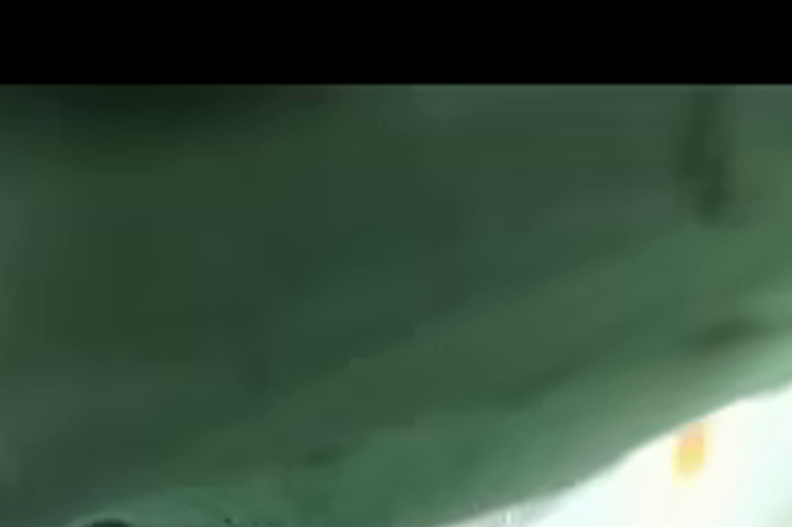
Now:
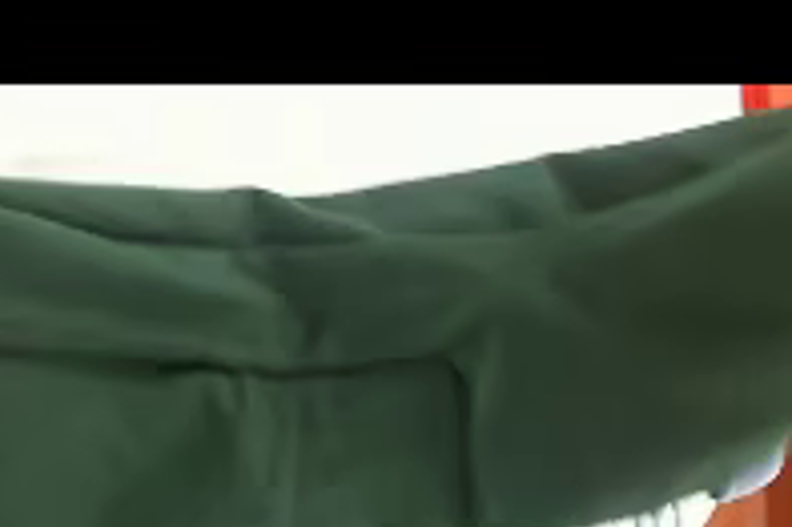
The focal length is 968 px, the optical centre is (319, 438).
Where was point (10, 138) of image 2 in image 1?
out of view
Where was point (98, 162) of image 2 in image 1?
out of view
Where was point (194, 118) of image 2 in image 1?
out of view
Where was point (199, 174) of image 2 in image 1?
out of view
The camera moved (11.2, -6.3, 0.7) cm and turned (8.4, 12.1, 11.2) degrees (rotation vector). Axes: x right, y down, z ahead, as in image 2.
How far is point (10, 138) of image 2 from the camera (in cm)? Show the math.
Same point in image 1: out of view, so can't triangulate
Depth ≈ 34.7 cm
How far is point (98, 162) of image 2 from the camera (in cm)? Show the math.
Same point in image 1: out of view, so can't triangulate
Depth ≈ 37.9 cm
